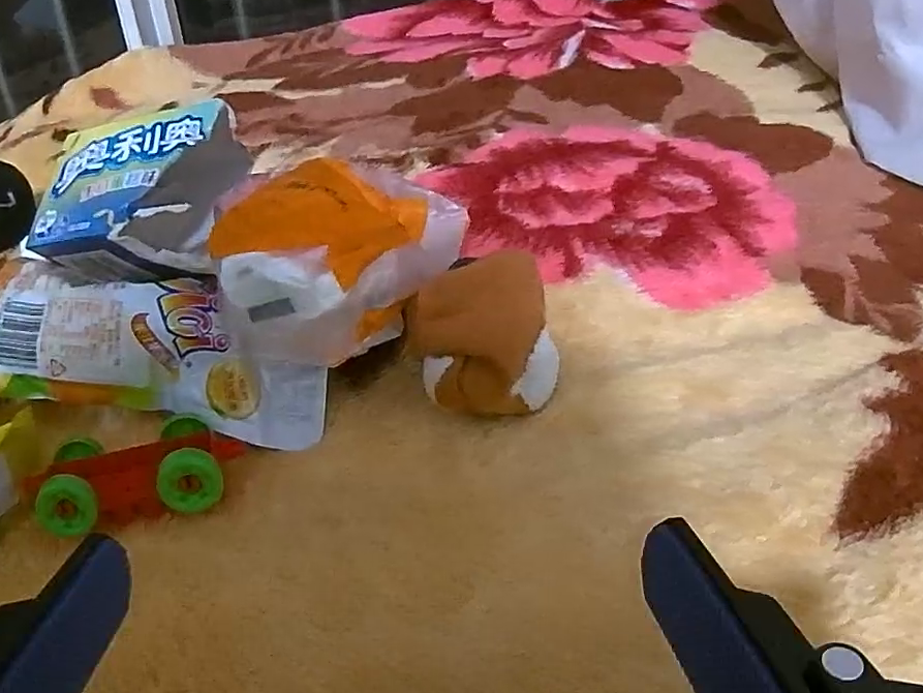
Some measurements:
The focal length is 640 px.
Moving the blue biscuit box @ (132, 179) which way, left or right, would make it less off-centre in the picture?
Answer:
Right.
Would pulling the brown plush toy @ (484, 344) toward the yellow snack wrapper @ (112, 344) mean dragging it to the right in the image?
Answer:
No.
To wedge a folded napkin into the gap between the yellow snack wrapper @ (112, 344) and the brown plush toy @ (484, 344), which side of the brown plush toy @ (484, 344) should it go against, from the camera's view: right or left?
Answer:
Left.
